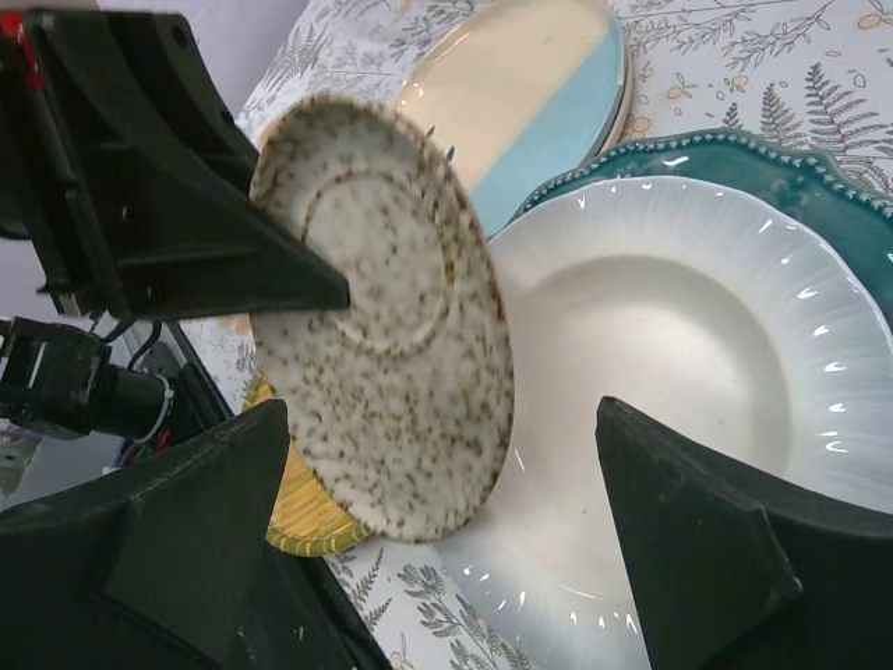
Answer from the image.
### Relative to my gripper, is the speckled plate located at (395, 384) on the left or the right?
left

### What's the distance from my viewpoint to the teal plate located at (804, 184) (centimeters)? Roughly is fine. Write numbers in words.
nineteen centimetres

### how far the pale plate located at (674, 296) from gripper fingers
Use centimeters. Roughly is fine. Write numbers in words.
eleven centimetres

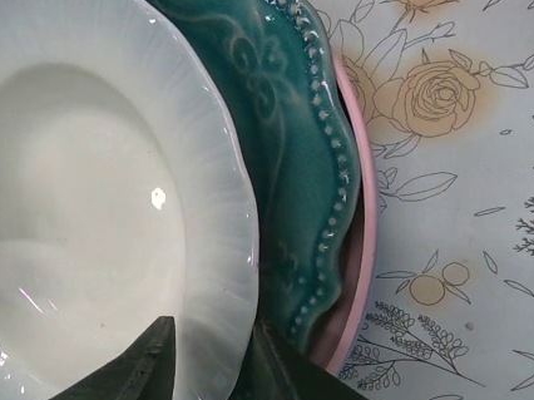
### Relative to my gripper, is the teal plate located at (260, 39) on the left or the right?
right

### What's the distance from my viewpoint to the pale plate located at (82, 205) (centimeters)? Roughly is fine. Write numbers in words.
twenty centimetres

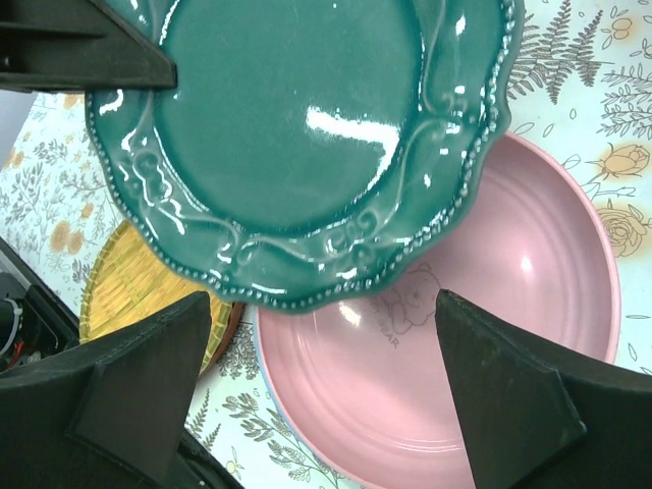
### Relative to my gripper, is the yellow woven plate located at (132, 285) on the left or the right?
left

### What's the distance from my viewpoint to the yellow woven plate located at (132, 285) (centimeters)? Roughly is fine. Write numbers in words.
thirty-six centimetres

